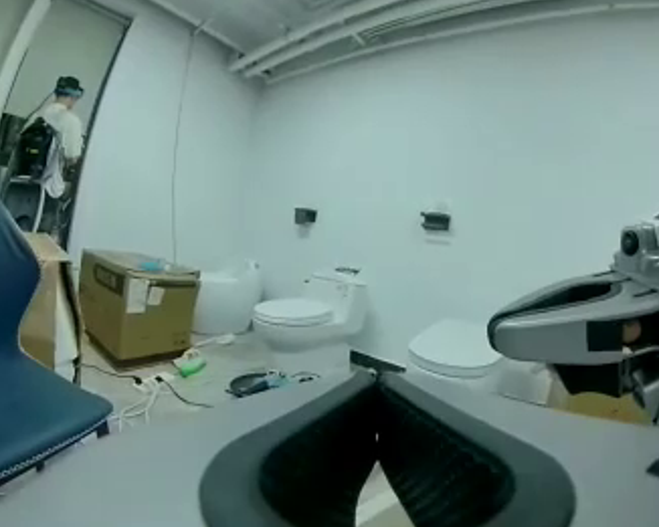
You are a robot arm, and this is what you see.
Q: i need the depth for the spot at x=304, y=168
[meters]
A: Approximately 2.65 m.
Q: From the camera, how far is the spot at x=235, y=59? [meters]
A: Approximately 2.84 m.
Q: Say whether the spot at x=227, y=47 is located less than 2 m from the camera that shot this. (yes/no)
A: No.
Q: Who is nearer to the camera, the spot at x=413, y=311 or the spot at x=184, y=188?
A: The spot at x=413, y=311.
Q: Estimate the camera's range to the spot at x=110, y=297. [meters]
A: Approximately 1.56 m.
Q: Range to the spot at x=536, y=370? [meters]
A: Approximately 1.47 m.
